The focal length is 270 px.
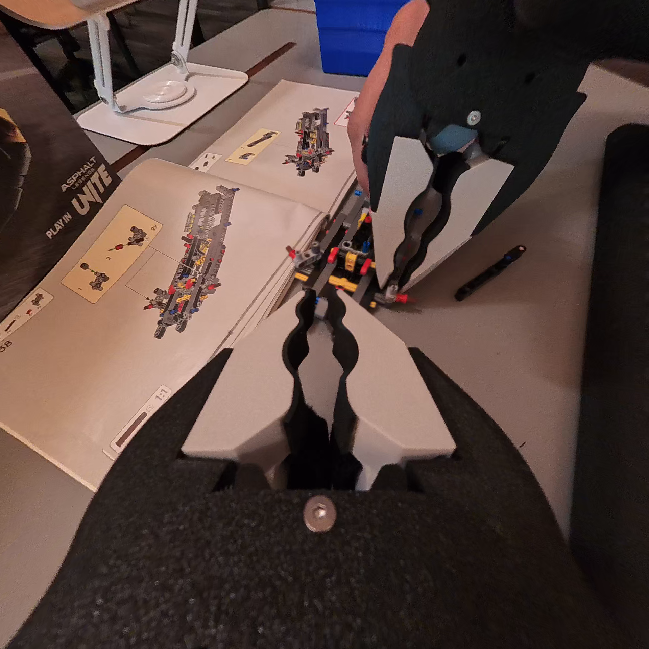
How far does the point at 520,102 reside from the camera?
0.123 m

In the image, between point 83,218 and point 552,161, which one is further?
point 552,161

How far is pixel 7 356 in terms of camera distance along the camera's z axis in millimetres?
212

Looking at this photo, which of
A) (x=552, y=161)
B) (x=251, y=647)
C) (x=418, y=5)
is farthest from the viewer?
(x=552, y=161)

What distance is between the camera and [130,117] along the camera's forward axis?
0.383 metres

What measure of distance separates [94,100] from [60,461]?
2.599 meters

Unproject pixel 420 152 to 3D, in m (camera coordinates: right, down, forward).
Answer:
(0.051, -0.091, 0.144)

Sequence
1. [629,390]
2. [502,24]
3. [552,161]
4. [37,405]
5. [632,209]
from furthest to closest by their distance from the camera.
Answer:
[552,161] > [632,209] > [37,405] > [629,390] > [502,24]

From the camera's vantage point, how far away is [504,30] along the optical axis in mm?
109

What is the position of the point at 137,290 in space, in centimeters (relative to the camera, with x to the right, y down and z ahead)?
(-16.2, -3.0, 23.5)

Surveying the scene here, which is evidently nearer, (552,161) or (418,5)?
(418,5)

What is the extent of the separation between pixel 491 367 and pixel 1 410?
0.348 metres

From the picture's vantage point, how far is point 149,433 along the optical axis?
6.8 centimetres

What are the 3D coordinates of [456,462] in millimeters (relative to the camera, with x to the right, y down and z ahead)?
(30, 32, 63)

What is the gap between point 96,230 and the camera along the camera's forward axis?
0.842 feet

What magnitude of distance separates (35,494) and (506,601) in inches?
9.76

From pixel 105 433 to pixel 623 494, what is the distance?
304 millimetres

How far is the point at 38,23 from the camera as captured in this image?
0.227 m

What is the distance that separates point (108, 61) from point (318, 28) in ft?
0.914

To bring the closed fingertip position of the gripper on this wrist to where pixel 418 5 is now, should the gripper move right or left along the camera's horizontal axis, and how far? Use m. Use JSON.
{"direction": "right", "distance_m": 0.047}

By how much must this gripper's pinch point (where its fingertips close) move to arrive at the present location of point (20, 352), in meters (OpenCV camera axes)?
(-0.238, 0.037, 0.060)

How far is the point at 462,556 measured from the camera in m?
0.045

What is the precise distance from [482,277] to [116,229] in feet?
1.088

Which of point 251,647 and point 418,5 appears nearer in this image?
point 251,647

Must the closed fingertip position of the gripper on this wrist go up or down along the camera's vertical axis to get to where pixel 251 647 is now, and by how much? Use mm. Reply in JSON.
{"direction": "down", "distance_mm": 58}

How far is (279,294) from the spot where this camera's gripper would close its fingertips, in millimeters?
83

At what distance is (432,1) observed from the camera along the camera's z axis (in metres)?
0.108
